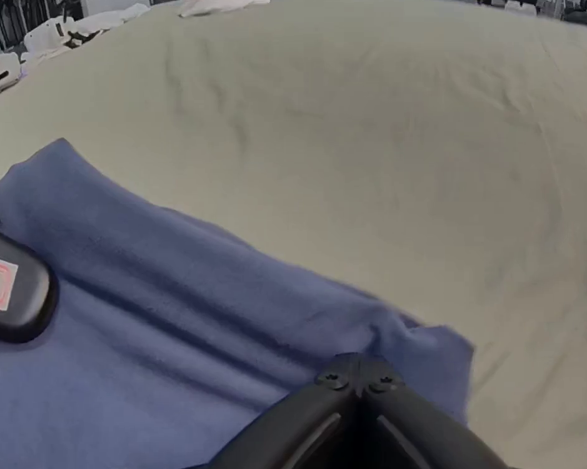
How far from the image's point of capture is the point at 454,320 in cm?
15.5

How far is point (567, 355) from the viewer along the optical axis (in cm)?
12.8

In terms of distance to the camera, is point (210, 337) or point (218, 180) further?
point (218, 180)

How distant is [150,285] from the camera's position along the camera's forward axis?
149 millimetres

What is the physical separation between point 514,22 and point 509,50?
26.8cm

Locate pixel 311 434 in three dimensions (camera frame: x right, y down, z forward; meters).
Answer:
(0.002, 0.045, 0.072)

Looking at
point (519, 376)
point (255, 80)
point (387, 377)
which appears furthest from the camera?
point (255, 80)

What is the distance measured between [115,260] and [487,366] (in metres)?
0.174

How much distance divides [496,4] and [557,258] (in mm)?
3990

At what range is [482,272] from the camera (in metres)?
0.170

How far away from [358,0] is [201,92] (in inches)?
23.97

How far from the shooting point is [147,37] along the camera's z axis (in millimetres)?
640

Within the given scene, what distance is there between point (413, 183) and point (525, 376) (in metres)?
0.142

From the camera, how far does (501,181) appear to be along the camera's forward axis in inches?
8.55

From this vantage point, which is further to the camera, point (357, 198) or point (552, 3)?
point (552, 3)

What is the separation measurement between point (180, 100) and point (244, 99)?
0.255 feet

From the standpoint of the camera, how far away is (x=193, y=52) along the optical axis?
0.493m

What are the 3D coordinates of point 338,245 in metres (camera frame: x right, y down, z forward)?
(0.025, 0.006, 0.197)

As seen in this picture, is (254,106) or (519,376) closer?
(519,376)

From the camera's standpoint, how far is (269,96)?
13.36 inches

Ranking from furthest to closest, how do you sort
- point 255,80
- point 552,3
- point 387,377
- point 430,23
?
point 552,3, point 430,23, point 255,80, point 387,377

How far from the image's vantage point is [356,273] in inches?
7.17

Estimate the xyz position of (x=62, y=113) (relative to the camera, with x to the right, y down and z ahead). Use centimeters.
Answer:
(-31.2, -14.6, 39.6)
